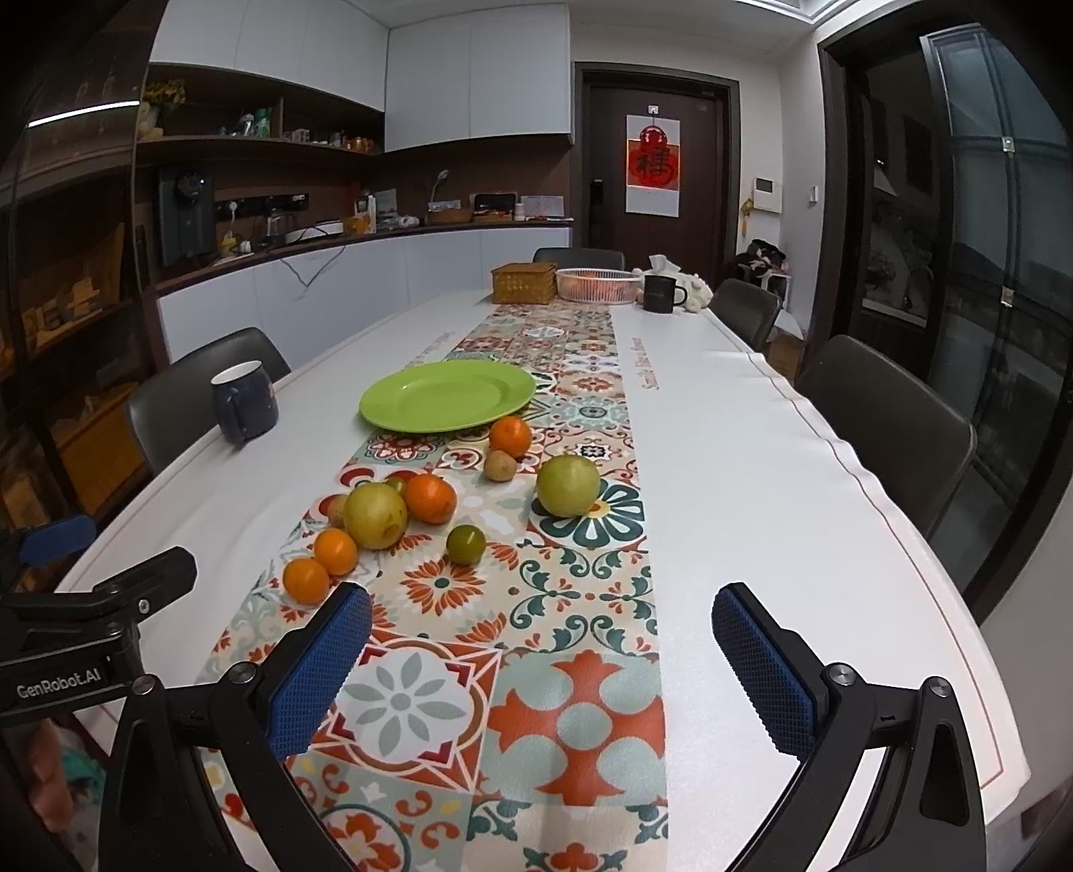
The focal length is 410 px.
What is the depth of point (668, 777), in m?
0.15
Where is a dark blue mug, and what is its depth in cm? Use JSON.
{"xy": [243, 398], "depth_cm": 41.3}
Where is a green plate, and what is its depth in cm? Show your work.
Pixel: (448, 395)
Edges: (359, 406), (534, 385)
Apparent size = sqrt((534 - 359)^2 + (406 - 385)^2) = 176 px
Real size: about 21.9 cm
Distance from the camera = focal length * real size / apparent size = 410 * 21.9 / 176 = 51.0 cm
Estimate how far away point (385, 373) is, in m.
0.62
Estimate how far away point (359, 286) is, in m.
1.58
